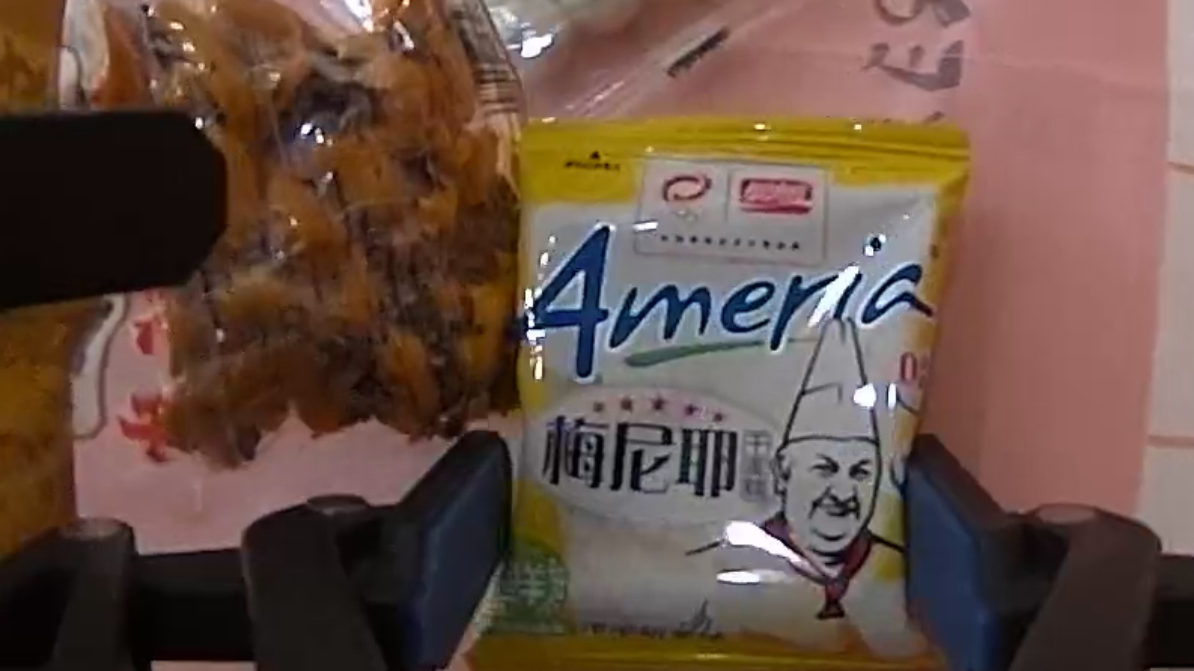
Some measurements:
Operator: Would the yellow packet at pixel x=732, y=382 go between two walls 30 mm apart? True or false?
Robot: false
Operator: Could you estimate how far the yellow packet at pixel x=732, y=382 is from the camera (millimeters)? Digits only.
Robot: 139
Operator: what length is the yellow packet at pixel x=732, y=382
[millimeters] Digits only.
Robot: 71
